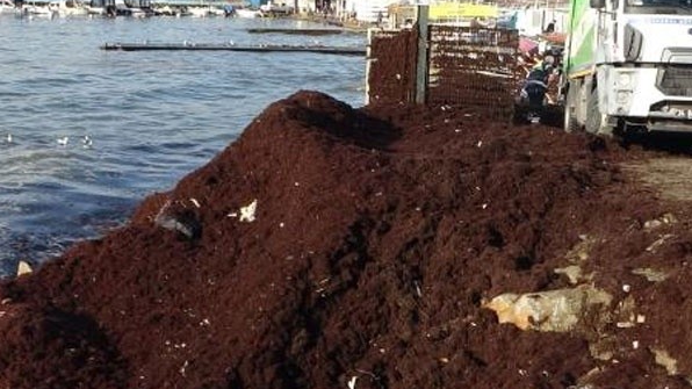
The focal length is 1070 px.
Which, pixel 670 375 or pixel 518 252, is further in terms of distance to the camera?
pixel 518 252

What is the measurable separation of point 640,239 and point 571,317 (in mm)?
1108

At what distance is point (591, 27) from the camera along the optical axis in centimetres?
1655

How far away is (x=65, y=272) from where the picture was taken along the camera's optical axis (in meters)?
9.40

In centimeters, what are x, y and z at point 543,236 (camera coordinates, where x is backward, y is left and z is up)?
(-860, -159, -33)

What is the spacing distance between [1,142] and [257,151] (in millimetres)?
16101

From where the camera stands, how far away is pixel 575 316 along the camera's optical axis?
23.5ft

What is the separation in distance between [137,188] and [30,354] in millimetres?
13323

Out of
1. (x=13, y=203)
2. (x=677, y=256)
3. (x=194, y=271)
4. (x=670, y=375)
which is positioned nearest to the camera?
(x=670, y=375)

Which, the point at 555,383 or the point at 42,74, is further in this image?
the point at 42,74

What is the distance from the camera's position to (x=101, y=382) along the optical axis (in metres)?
7.44

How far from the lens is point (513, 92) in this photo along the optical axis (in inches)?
781

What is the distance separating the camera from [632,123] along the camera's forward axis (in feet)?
45.9

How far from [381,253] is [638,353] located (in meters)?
2.63

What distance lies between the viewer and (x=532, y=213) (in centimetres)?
897

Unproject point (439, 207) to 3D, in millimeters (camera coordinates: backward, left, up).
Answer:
(-9188, -801, -108)

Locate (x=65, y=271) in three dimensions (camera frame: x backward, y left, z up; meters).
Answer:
(-9.41, 2.44, -0.67)

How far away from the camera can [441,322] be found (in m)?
7.77

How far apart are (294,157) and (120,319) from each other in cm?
307

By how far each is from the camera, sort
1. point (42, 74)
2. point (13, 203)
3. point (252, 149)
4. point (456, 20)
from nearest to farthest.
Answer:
point (252, 149) → point (13, 203) → point (456, 20) → point (42, 74)

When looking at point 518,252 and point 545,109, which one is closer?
point 518,252

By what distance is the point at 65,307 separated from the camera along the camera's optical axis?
29.0ft

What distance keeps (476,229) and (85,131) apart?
22.1m
